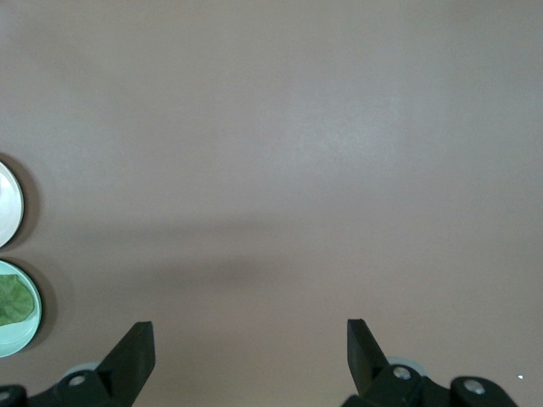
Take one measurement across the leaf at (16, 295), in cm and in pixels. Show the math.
Actual size ≈ 9.1 cm
Opposite edges: (16, 276), (16, 321)
Size in pixels = 321 − 276 = 45 px
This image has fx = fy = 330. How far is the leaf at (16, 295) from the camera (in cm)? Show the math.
Distance from the camera = focal length × actual size / size in pixels = 330 × 9.1 / 45 = 66.7 cm
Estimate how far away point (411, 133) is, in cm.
58.4
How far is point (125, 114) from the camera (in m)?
0.599
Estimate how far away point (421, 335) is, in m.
0.621
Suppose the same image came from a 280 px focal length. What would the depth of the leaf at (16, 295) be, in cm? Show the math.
Distance from the camera = focal length × actual size / size in pixels = 280 × 9.1 / 45 = 56.6 cm
